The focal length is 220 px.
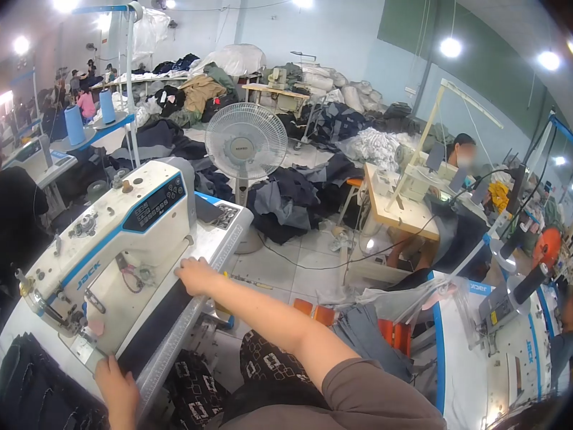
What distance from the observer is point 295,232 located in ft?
4.962

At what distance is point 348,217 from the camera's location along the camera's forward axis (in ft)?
6.099

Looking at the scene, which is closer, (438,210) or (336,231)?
(438,210)

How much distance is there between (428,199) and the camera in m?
0.983

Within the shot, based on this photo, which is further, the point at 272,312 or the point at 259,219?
the point at 259,219

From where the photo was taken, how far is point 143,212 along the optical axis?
377 mm

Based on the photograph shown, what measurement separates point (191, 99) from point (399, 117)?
2.919 metres

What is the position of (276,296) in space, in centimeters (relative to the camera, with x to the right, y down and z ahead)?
(-5.7, 48.6, 125.9)

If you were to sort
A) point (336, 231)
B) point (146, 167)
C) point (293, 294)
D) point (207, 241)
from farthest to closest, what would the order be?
point (336, 231) → point (293, 294) → point (207, 241) → point (146, 167)

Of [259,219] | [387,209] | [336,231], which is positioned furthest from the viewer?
[336,231]

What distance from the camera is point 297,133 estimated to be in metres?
2.533

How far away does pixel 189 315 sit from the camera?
0.435m

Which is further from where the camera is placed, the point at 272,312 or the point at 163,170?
the point at 163,170

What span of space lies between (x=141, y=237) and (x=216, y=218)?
291 millimetres

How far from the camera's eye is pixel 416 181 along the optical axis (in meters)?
0.964

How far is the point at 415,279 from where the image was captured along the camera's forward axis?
3.023 ft

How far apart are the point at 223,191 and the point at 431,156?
4.695 ft

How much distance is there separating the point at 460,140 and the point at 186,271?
157.4cm

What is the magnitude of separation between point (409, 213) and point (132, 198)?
101.5 cm

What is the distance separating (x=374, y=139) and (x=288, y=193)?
6.214 ft

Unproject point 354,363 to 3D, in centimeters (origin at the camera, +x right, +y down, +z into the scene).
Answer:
(9.7, 20.6, 24.7)

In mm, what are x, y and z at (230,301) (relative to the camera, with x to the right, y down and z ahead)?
(-104, 162, 381)

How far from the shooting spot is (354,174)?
1.530m
